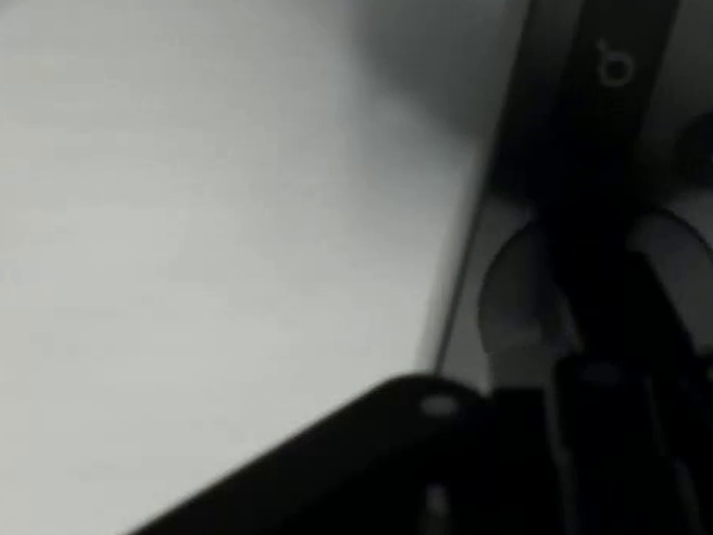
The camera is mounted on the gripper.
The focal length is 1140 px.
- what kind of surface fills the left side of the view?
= plain, pale, smooth surface
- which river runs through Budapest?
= the Danube
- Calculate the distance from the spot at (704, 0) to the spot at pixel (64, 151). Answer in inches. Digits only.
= 4
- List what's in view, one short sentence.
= A pale surface, dark gripper parts, and a grey panel with rounded outlines and a dark strip bearing a small light ring-shaped mark.
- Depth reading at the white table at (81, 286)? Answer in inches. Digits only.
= 7
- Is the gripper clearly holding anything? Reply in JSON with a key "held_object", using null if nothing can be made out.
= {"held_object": null}
